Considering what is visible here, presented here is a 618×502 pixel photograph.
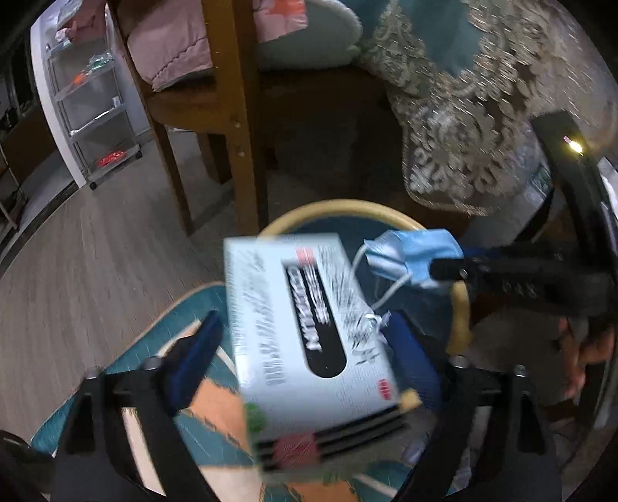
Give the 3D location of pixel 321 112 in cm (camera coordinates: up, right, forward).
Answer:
(19.8, 2.3, 29.4)

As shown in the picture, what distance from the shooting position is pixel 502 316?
0.465 metres

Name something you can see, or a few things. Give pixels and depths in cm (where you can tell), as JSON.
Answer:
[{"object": "wheeled shelf cart", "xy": [93, 104]}, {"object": "white printed cardboard box", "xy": [305, 321]}, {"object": "wooden chair", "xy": [232, 116], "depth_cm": 21.9}]

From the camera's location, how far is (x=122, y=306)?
0.482 metres

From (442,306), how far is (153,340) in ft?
1.127

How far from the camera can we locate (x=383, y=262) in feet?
0.615

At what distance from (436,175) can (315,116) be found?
179 millimetres

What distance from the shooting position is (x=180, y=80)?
0.771ft

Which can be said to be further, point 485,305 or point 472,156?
point 485,305

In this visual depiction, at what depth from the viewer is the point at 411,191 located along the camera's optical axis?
0.984 feet

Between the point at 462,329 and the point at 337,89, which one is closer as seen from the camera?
the point at 462,329

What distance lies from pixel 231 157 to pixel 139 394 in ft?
0.917

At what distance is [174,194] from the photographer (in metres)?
0.528

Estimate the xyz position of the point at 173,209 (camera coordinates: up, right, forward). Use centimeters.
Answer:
(14.3, -43.7, 69.3)

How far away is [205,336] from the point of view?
0.088m

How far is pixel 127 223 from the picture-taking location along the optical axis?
664 millimetres

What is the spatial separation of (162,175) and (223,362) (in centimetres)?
90.2
